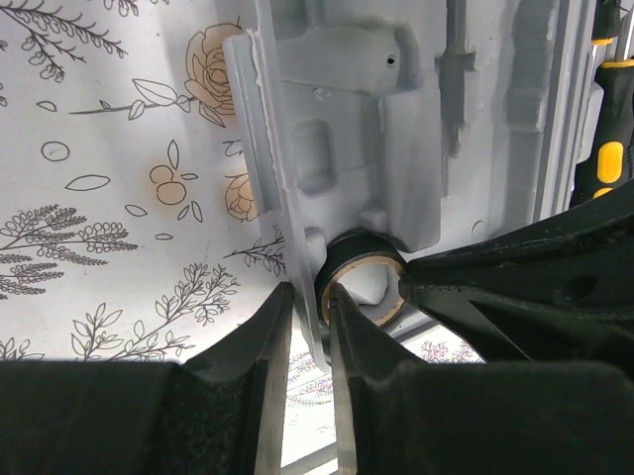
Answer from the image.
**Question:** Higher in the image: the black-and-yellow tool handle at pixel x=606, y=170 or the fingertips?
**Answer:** The black-and-yellow tool handle at pixel x=606, y=170.

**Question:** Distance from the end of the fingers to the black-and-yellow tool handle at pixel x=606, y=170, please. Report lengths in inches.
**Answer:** 6.1 inches.

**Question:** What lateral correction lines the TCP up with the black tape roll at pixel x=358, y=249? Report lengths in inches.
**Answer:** 0.7 inches right.

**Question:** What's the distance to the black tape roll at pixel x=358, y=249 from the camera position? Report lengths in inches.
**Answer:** 5.4 inches.

